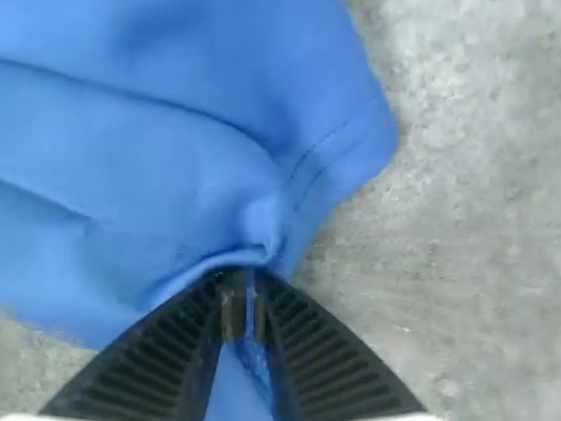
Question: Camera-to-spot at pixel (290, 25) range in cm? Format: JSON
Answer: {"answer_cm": 12.1}

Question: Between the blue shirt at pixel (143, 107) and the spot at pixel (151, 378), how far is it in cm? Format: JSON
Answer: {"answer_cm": 6.9}

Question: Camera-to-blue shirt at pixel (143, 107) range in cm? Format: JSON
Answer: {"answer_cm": 12.4}

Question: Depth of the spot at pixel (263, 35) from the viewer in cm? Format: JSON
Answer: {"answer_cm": 12.1}

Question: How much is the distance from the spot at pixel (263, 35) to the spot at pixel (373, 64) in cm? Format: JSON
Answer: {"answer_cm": 3.3}

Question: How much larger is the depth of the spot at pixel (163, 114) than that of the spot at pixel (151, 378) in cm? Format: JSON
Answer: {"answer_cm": 3.5}

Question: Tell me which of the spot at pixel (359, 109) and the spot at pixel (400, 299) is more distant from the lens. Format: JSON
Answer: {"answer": "spot at pixel (400, 299)"}

